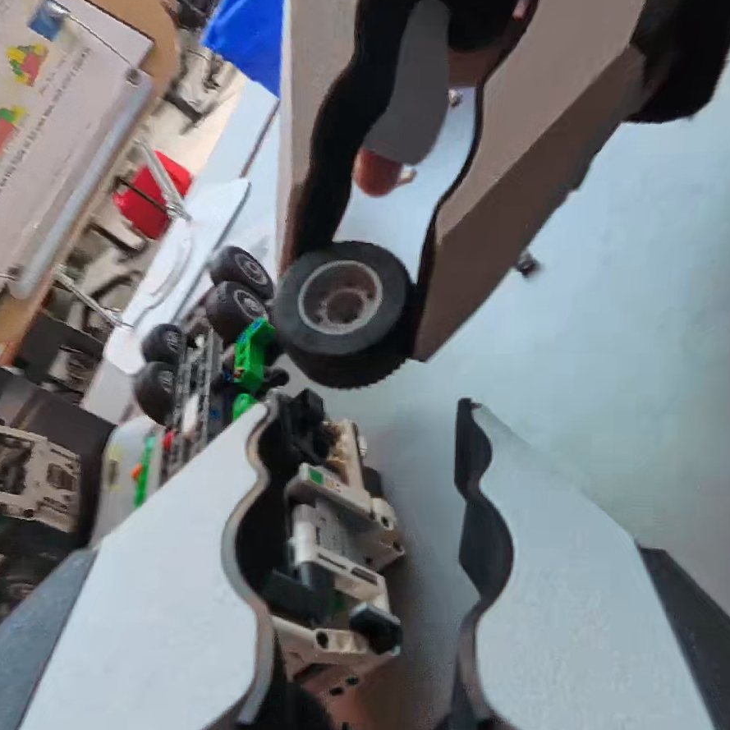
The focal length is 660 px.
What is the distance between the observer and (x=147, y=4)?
629 mm

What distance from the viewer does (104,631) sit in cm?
7.7

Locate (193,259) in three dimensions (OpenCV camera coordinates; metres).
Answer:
(-0.170, -0.094, 0.689)

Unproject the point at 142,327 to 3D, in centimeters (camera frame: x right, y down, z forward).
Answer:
(-22.9, -2.9, 70.4)

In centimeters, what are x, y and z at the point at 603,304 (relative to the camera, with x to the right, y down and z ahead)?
(9.2, -2.0, 26.1)

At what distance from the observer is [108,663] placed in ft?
0.237

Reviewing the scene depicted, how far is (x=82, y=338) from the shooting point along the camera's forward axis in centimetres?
216.9

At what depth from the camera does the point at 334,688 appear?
210 mm

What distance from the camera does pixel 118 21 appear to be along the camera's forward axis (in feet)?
2.042

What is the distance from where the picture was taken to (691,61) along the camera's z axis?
0.505ft

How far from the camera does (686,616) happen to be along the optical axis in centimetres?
7.9

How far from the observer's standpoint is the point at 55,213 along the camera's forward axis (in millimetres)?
569
